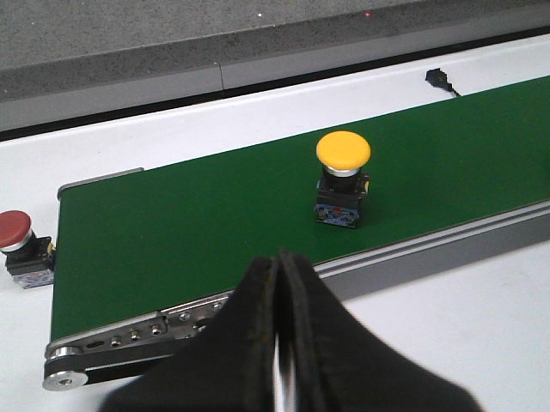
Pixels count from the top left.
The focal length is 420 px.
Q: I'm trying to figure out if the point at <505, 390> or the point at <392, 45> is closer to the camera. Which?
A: Pretty sure it's the point at <505, 390>.
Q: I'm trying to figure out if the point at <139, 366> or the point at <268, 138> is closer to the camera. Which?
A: Pretty sure it's the point at <139, 366>.
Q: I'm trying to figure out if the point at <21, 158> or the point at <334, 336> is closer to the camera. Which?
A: Pretty sure it's the point at <334, 336>.
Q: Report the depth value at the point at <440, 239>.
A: Approximately 34.9 cm.
